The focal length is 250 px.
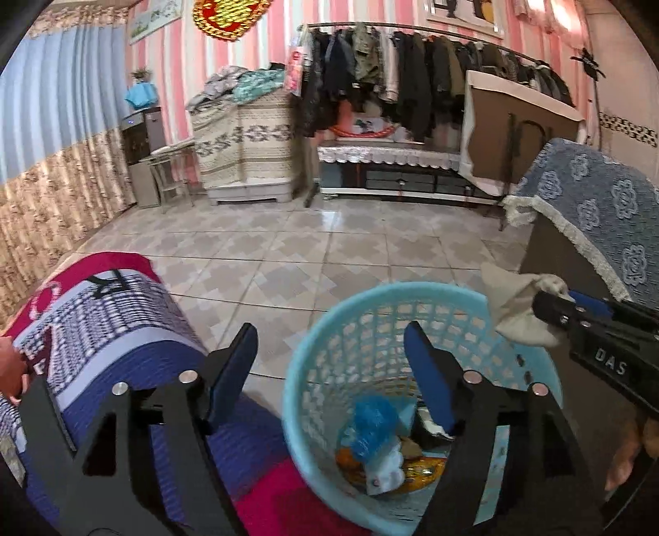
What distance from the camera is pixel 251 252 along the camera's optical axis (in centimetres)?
127.8

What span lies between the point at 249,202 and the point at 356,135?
99.7cm

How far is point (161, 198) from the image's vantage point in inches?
81.52

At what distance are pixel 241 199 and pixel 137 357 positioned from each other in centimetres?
181.8

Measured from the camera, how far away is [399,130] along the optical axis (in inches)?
70.86

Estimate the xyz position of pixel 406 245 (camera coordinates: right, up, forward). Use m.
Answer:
(0.406, 0.089, 1.299)

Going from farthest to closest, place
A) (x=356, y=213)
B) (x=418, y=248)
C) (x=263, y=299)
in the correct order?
(x=356, y=213) → (x=418, y=248) → (x=263, y=299)

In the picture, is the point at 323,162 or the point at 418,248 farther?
the point at 323,162

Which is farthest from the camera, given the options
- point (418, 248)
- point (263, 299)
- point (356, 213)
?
point (356, 213)

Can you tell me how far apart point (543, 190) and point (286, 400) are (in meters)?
0.725

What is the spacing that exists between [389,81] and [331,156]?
2.197 ft

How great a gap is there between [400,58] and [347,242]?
3.956ft

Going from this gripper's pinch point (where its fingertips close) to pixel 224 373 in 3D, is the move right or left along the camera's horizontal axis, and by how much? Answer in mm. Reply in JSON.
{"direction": "left", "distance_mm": 35}

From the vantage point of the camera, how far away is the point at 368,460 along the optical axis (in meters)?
0.268

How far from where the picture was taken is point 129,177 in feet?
6.461

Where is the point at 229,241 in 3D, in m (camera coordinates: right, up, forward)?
(-0.575, 0.116, 1.388)

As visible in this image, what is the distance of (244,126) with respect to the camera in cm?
150.9

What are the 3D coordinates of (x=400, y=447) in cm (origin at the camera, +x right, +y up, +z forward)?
(9.7, -25.2, 26.8)

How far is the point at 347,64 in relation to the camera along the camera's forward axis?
124.0cm

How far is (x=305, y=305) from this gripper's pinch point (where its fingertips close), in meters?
0.838

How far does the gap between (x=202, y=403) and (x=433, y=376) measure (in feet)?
0.262

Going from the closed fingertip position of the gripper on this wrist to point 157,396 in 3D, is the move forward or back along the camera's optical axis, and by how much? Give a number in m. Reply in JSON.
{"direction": "back", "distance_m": 0.071}

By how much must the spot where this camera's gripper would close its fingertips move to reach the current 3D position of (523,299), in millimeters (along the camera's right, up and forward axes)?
(136, 8, 8)

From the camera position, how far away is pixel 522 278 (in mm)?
140

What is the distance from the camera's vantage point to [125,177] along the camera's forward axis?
1.959m

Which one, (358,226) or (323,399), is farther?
(358,226)

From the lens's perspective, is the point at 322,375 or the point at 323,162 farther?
the point at 323,162
